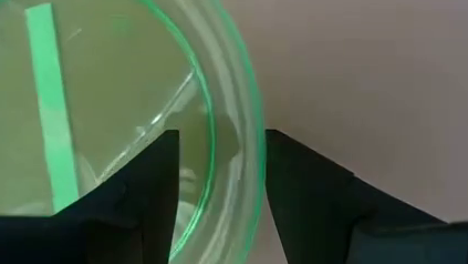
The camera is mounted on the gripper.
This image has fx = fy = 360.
(1) Depth reading at the small translucent neon-green plate seen at (129,61)?
Solution: 12.5cm
(2) Across and up/down, how far is the small translucent neon-green plate seen at (129,61) from where the TCP is pointing?
Solution: left: 3.0cm / up: 1.9cm
